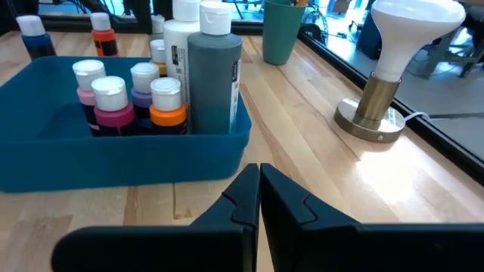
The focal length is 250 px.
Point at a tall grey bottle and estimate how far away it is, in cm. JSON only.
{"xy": [214, 44], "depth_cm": 20.3}
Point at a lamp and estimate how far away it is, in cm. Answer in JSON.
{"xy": [412, 21], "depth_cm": 25.6}
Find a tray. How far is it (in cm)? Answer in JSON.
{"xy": [54, 159], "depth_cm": 20.8}
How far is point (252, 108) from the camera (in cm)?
39.3
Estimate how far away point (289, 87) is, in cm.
46.5
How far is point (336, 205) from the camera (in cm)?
25.3
